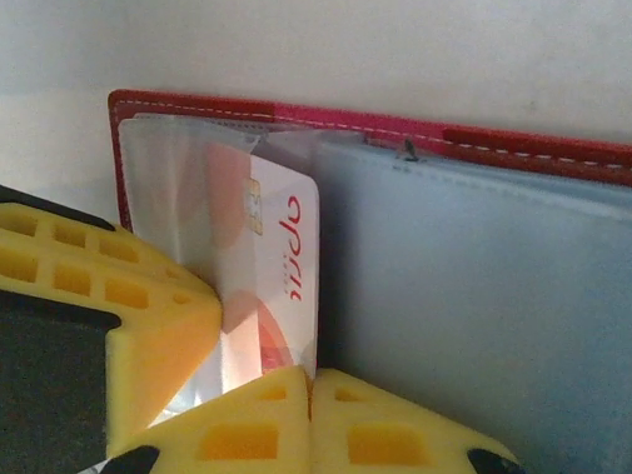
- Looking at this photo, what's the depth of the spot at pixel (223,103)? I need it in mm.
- 118mm
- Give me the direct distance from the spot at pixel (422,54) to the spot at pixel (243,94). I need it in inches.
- 1.8in
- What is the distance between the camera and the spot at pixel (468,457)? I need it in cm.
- 6.3cm
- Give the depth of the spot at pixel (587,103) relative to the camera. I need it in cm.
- 7.1cm
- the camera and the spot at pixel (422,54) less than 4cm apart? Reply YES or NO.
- NO
